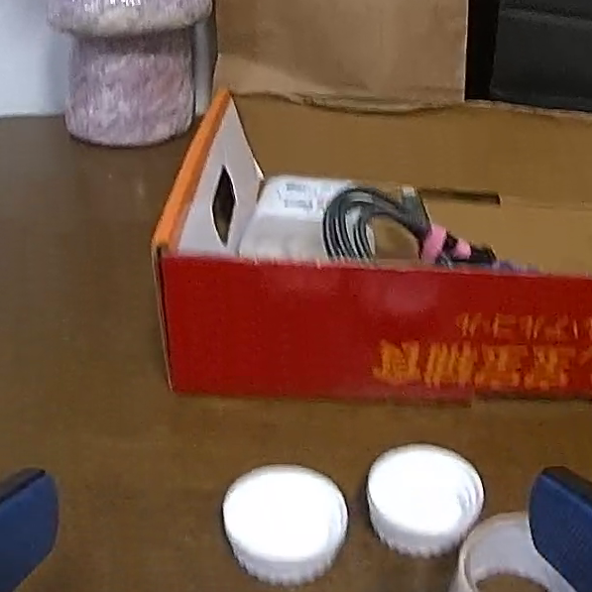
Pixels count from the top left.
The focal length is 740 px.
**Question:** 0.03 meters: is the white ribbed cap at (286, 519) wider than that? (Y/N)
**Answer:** Y

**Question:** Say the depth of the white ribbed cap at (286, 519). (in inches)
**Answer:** 9.5 inches

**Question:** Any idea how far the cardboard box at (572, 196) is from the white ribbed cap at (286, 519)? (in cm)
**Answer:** 36.4 centimeters

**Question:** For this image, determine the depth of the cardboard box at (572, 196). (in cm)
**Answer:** 50.5 centimeters

